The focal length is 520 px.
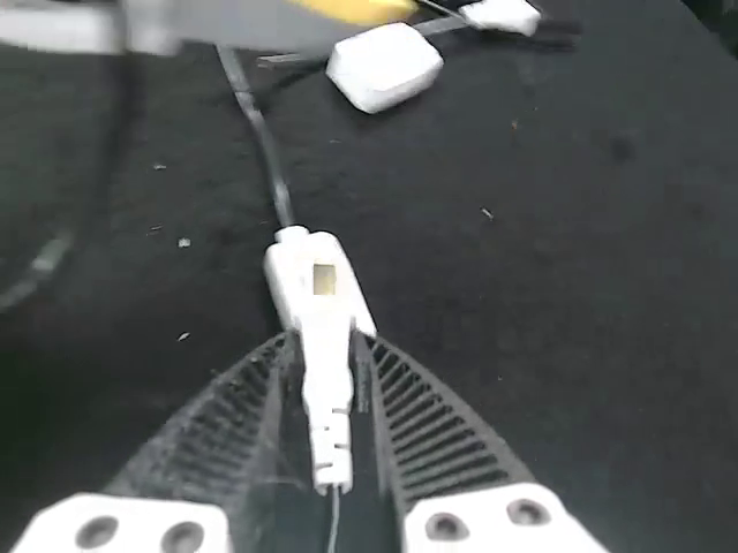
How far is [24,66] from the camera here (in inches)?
8.42

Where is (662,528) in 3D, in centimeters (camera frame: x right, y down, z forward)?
(12.6, 10.9, 22.0)

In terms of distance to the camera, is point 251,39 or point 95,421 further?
point 251,39

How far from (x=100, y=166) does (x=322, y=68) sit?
0.359 ft

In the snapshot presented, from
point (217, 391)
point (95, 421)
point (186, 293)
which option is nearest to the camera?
point (217, 391)

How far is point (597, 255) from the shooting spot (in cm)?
26.1

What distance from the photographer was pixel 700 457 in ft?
0.778

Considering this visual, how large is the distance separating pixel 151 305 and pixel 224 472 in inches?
5.07

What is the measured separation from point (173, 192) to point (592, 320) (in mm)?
195

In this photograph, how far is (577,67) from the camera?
30.3cm

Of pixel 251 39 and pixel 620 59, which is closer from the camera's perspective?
pixel 251 39

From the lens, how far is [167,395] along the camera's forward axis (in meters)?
0.188

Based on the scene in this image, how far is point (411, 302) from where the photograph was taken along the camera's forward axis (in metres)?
0.225

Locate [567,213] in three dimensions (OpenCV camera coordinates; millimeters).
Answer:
(103, -28, 265)

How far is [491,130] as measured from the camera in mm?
270

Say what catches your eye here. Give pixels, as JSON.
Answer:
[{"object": "white two-prong plug", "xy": [314, 282]}]

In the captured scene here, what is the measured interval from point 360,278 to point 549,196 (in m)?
0.112

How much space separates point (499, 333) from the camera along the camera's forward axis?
0.759ft
